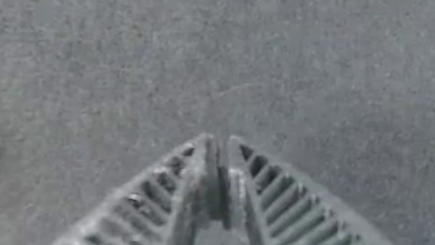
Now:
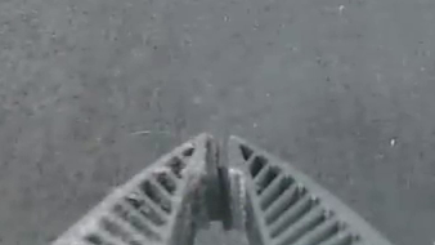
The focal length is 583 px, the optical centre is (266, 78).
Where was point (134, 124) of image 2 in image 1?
[249, 75]
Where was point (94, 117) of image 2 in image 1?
[210, 60]
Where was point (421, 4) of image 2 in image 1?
out of view
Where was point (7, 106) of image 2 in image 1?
[124, 28]
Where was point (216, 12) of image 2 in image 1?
out of view
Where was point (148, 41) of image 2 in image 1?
out of view
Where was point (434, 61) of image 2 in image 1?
out of view
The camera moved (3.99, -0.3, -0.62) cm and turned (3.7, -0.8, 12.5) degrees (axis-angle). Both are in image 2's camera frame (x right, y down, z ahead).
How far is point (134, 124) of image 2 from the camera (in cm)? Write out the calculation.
In image 1: (249, 75)
Lens distortion: small
Corrected for the turn = (249, 75) rotated by (-3.7, 0.8, -12.5) degrees = (261, 115)
Parallax in x = 261 - 134 = 127 px
Pixels from centre = 261 - 266 = -5 px
Depth = (focal length * move right - pixels from centre * move ahead) / parallax = (583 * 3.99 - (-5) * (-0.62)) / 127 = (2326.17 - 3.1) / 127 = 2323.07 / 127 = 18.3 cm
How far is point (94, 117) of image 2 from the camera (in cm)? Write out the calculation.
In image 1: (210, 60)
Lens distortion: small
Corrected for the turn = (210, 60) rotated by (-3.7, 0.8, -12.5) degrees = (220, 109)
Parallax in x = 220 - 94 = 126 px
Pixels from centre = 220 - 266 = -46 px
Depth = (focal length * move right - pixels from centre * move ahead) / parallax = (583 * 3.99 - (-46) * (-0.62)) / 126 = (2326.17 - 28.52) / 126 = 2297.65 / 126 = 18.2 cm
